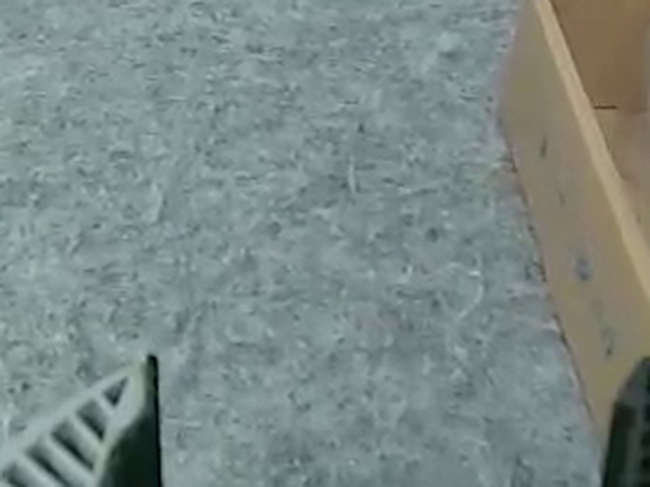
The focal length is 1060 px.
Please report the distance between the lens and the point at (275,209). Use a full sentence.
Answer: From the viewpoint of this photo, the point at (275,209) is 33.4 centimetres away.
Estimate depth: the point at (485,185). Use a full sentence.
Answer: The point at (485,185) lies at roughly 34.8 centimetres from the camera.
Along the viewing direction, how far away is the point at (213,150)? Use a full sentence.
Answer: From the viewpoint of this photo, the point at (213,150) is 34.9 centimetres away.
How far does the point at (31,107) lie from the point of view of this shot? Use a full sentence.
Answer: Seen from the camera, the point at (31,107) lies at a depth of 35.9 centimetres.
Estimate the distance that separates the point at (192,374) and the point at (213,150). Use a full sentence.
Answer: From the point at (192,374) to the point at (213,150) it is 8.6 centimetres.
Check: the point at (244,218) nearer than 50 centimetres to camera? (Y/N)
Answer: Y
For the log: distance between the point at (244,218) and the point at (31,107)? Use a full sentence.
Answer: The vector from the point at (244,218) to the point at (31,107) has a length of 8.9 centimetres.
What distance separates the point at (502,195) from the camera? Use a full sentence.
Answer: Seen from the camera, the point at (502,195) lies at a depth of 34.6 centimetres.
